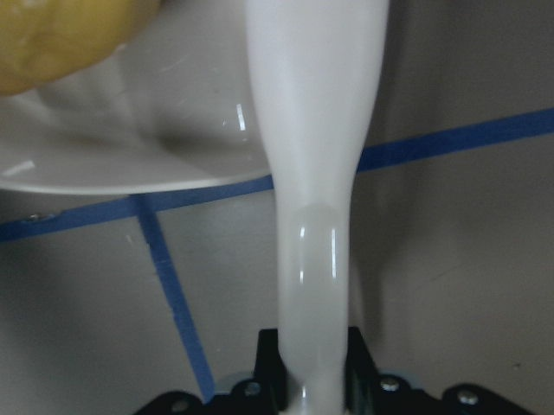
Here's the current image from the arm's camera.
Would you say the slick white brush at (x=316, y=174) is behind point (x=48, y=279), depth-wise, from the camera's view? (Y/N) N.
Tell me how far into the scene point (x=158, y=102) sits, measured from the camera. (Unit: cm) 17.0 centimeters.
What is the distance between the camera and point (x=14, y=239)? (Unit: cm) 20.7 centimeters.
